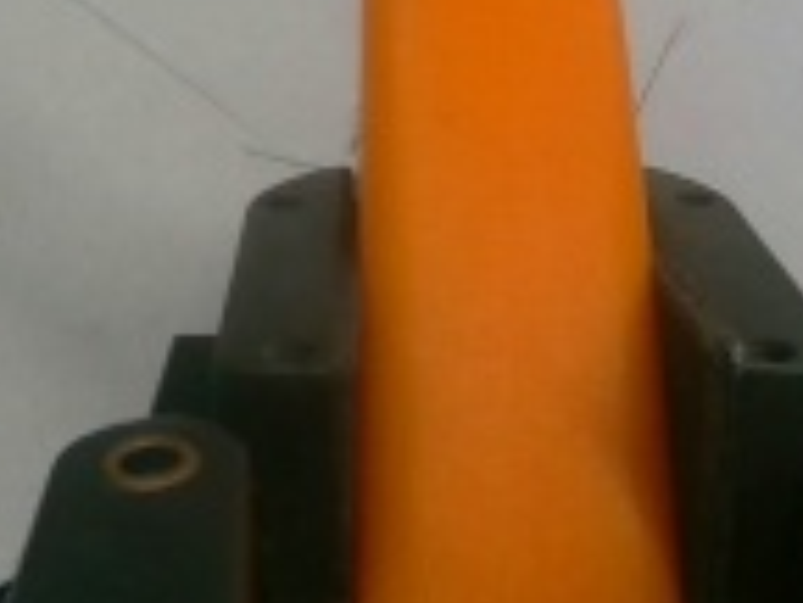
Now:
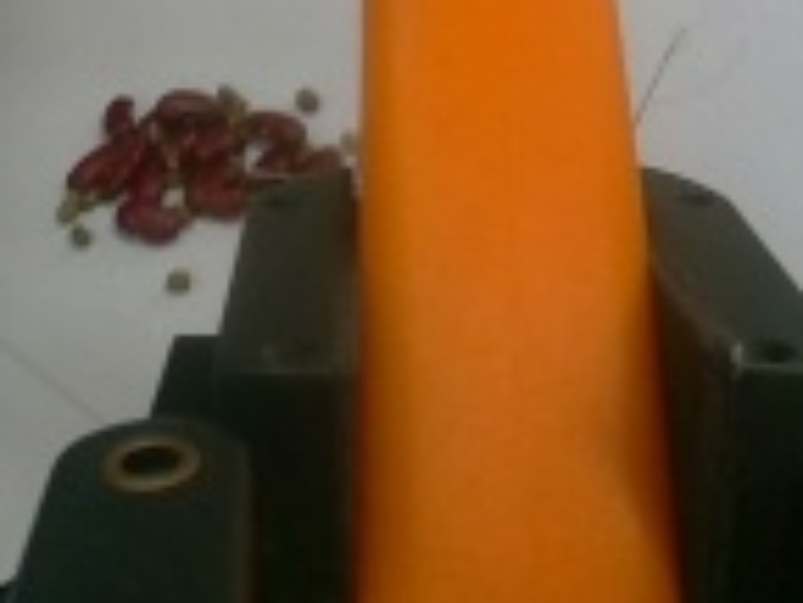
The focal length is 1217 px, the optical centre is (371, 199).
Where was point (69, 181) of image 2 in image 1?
out of view
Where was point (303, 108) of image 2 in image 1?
out of view
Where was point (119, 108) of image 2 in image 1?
out of view
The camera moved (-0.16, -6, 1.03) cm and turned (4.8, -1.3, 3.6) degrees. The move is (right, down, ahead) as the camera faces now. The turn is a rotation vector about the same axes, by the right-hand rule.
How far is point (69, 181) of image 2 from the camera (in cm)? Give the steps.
Match in image 1: out of view, so can't triangulate
Estimated depth ≈ 27.4 cm
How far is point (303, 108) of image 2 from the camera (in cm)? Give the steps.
Match in image 1: out of view, so can't triangulate
Estimated depth ≈ 28.8 cm
